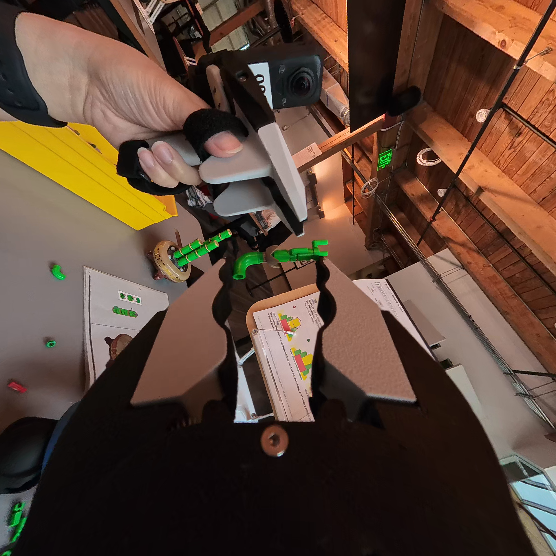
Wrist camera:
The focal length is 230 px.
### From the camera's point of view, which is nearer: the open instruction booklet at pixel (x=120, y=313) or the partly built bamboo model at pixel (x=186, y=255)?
The open instruction booklet.

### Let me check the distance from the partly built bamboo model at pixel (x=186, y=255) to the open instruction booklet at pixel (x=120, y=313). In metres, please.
0.182 metres.

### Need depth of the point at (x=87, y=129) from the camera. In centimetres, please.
50.4 centimetres.

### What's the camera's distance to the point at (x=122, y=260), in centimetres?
45.0 centimetres.

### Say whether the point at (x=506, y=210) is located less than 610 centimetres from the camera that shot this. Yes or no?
Yes.

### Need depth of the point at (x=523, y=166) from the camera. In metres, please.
2.458 metres.

